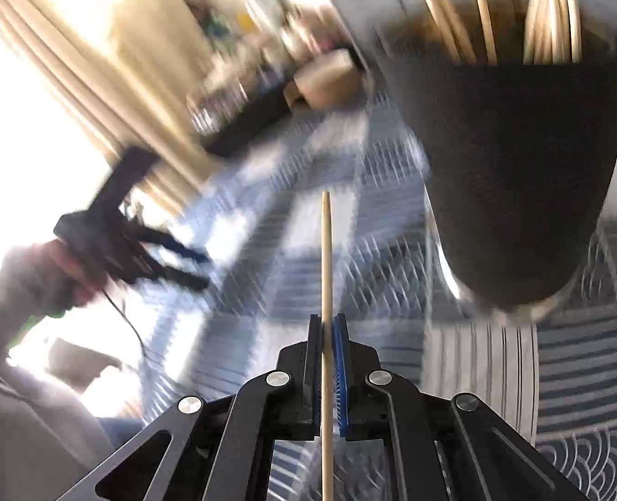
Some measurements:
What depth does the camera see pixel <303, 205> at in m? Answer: about 0.354 meters
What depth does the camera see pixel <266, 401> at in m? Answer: about 0.069 meters
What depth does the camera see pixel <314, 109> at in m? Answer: about 0.493 meters
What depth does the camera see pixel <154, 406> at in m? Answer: about 0.300 meters
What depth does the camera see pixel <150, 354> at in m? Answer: about 0.366 meters
